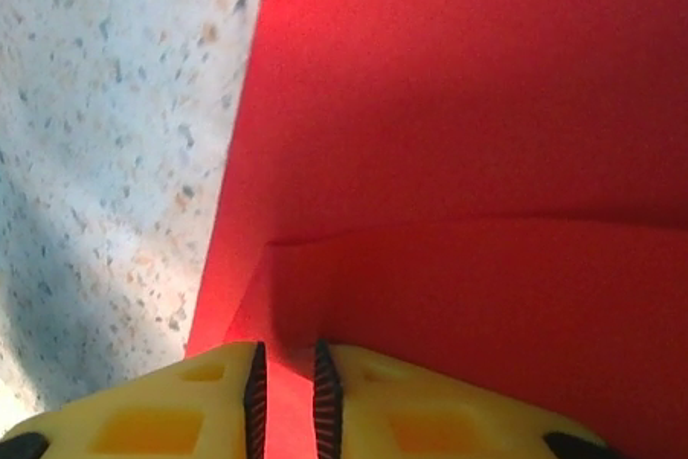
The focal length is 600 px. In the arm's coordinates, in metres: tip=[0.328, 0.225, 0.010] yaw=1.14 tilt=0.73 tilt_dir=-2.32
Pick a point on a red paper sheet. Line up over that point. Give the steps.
Red paper sheet: at (501, 29)
Going straight down, the gripper lands at: (300, 366)
Offset right in the picture ~ 0.029 m
Offset up in the picture ~ 0.053 m
Picture right, in the arm's axes = (cos(yaw), sin(yaw)) = (cos(1.14), sin(1.14)) = (0.418, 0.909)
Picture up, in the arm's axes = (-sin(yaw), cos(yaw)) = (-0.909, 0.418)
Move = offset right * picture right + offset up * picture up = 0.029 * (0.418, 0.909) + 0.053 * (-0.909, 0.418) = (-0.036, 0.049) m
Target = tip + move = (0.328, 0.225) + (-0.036, 0.049) = (0.292, 0.274) m
Distance to move = sqrt((-0.036)**2 + 0.049**2) = 0.061 m
Lined up to begin with (within 0.02 m)? 0.061 >= 0.02, so no
